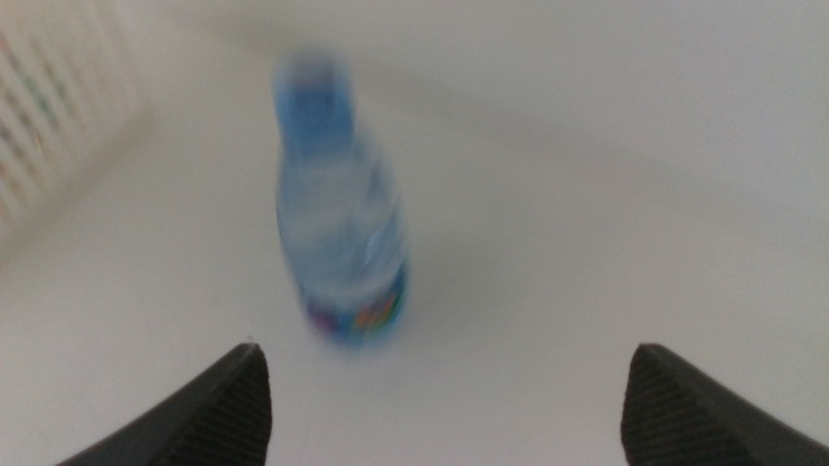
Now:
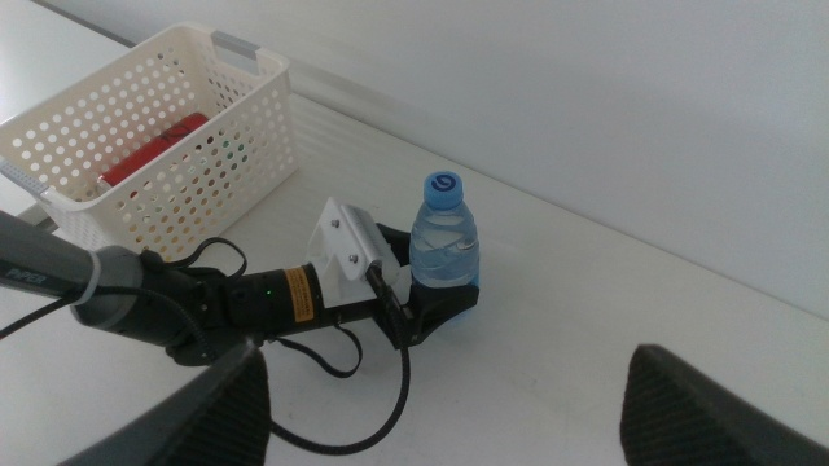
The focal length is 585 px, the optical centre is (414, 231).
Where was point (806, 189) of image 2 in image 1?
out of view
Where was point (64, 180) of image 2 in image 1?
out of view
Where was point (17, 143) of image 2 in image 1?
out of view
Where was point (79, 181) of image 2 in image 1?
out of view
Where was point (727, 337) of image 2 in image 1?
[762, 356]
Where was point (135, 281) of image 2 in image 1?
moved
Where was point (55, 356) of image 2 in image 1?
out of view
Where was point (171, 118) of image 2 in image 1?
out of view
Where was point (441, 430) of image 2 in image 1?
out of view
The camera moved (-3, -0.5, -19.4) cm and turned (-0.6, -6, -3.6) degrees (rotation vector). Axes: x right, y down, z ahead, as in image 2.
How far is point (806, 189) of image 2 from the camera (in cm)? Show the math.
Same point in image 1: out of view, so can't triangulate
Depth ≈ 50.3 cm
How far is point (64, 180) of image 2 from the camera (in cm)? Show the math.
Same point in image 1: out of view, so can't triangulate
Depth ≈ 65.3 cm
